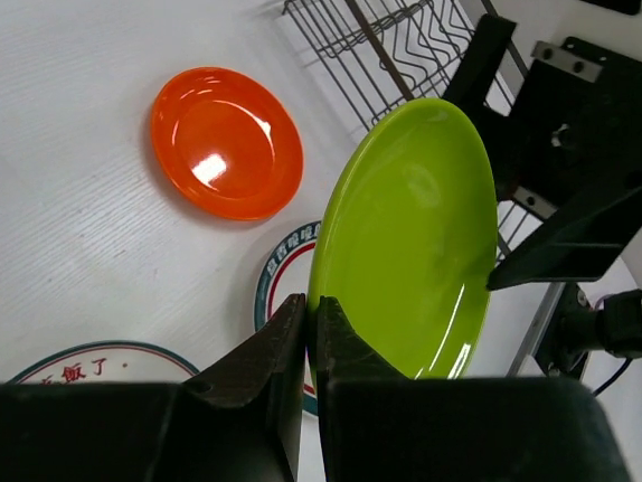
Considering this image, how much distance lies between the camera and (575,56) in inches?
9.07

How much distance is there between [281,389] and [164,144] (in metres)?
0.347

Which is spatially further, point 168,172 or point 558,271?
point 168,172

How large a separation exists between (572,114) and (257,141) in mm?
285

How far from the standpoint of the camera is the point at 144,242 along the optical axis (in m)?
0.361

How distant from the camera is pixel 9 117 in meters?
0.328

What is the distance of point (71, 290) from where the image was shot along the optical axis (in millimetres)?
323

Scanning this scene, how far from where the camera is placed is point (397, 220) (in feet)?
0.629

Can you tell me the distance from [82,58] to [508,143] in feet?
1.120

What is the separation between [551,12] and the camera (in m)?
0.719

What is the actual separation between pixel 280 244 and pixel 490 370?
1.162 feet

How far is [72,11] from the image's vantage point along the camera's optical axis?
1.225 feet

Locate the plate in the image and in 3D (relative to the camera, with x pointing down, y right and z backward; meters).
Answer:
(415, 241), at (0.000, 0.044, -0.205)

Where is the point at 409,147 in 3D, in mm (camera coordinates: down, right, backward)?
(-39, 37, -182)

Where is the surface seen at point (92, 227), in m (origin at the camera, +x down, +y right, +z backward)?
(-0.010, -0.178, -0.341)

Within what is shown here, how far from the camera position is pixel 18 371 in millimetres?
293

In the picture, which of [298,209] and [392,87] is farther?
[392,87]

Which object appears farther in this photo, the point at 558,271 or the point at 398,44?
the point at 398,44
